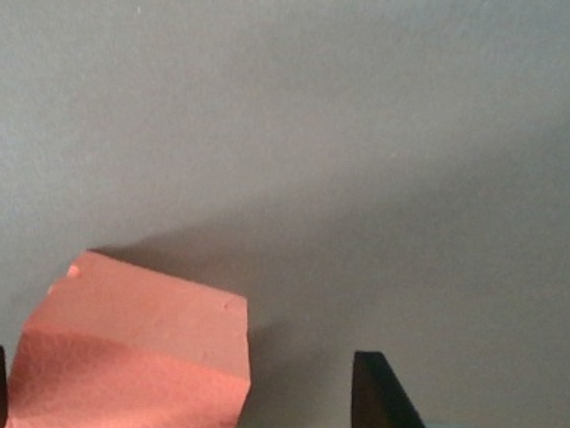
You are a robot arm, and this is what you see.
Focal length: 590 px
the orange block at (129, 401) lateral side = left
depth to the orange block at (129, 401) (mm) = 149
